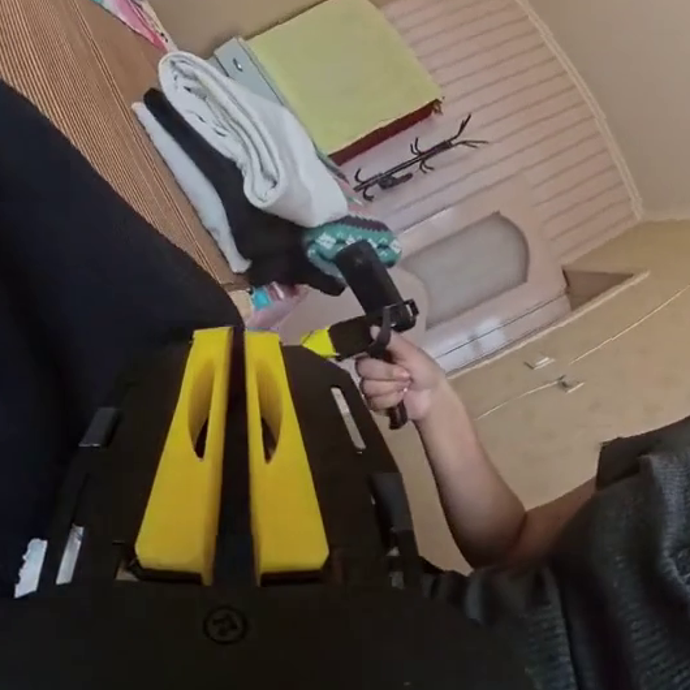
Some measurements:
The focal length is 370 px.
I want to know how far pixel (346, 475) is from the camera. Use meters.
Roughly 0.080 m from the viewpoint.
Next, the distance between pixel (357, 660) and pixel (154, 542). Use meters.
That's roughly 0.041 m.
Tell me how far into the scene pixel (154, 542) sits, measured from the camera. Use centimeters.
Pixel (154, 542) sits about 5.6 cm away.
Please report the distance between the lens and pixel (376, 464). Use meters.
0.085 m, roughly.
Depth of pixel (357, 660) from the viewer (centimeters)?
It's about 4.4 cm away.
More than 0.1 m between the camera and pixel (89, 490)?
No
